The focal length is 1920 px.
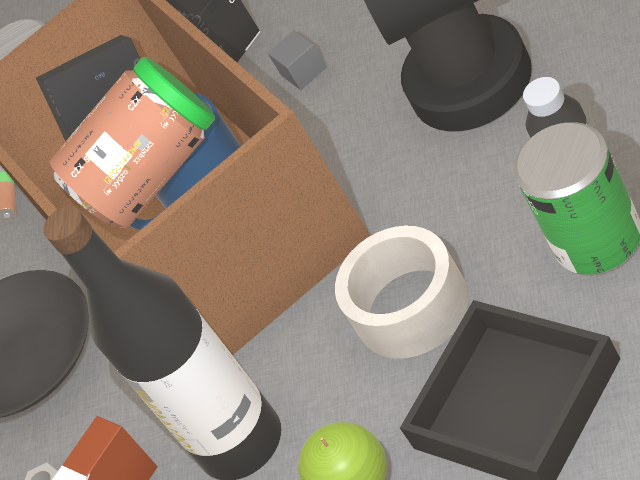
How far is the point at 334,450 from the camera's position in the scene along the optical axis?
1445 mm

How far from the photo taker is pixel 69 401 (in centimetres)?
167.0

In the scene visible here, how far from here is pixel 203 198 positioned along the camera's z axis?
4.982 ft

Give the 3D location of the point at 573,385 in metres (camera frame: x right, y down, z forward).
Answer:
(0.194, 0.111, 1.468)

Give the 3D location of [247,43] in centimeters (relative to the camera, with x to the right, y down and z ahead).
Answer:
(-7.0, -19.0, 185.2)

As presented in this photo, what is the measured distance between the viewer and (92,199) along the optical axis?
5.185ft

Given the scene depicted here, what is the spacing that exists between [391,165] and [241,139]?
0.166m

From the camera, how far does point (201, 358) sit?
144.8 centimetres

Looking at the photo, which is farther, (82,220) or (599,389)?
(599,389)

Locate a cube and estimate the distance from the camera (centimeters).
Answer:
(297, 60), 176.9 centimeters

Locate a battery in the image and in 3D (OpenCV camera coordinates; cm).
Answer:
[7, 197], at (-30.0, -4.1, 183.8)

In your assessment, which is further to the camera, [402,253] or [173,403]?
[402,253]

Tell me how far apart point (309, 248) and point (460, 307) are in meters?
0.146

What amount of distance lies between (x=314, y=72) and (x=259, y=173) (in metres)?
0.275

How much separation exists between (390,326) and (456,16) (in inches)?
10.92

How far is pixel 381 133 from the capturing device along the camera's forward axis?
5.627 feet

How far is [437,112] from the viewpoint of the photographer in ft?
5.447

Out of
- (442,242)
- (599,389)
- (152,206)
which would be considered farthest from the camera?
(152,206)

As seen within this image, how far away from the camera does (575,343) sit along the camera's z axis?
1.473 metres
